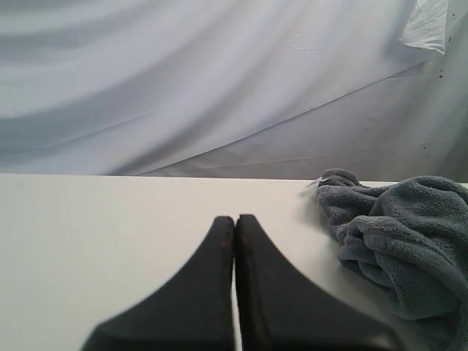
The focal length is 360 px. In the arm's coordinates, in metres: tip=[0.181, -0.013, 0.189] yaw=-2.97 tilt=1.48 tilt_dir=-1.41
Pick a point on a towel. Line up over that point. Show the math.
Towel: at (402, 242)
Spot straight below the gripper: below the picture
Error right in the picture ~ 0.112 m
Error up in the picture ~ 0.095 m
Picture right, in the arm's axes = (cos(yaw), sin(yaw)) = (cos(-2.97), sin(-2.97)) = (-0.985, -0.171)
Picture up, in the arm's axes = (-sin(yaw), cos(yaw)) = (0.171, -0.985)
Move = error right * picture right + error up * picture up = 0.112 * (-0.985, -0.171) + 0.095 * (0.171, -0.985) = (-0.094, -0.113) m
Goal = tip + move = (0.181, -0.013) + (-0.094, -0.113) = (0.087, -0.126) m
Length of the move = sqrt((-0.094)**2 + (-0.113)**2) = 0.147 m
Lined up already (within 0.02 m)? 0.147 >= 0.02, so no
